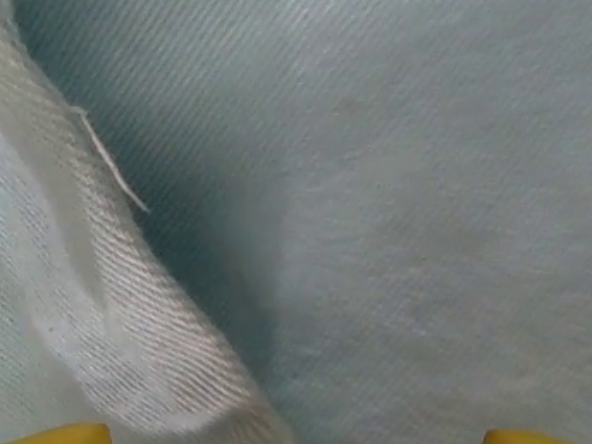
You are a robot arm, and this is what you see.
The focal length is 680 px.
the cloth seen at (x=527, y=140) camera range: 11.9 centimetres
point-to-point distance point (x=231, y=28)–the cloth seen at (x=527, y=140): 5.8 centimetres
distance camera to point (x=231, y=28): 12.9 centimetres
point (x=439, y=50) distance from lens: 11.9 centimetres
depth of point (x=429, y=54): 11.9 centimetres
closer one (point (x=45, y=408), point (x=93, y=171)): point (x=93, y=171)
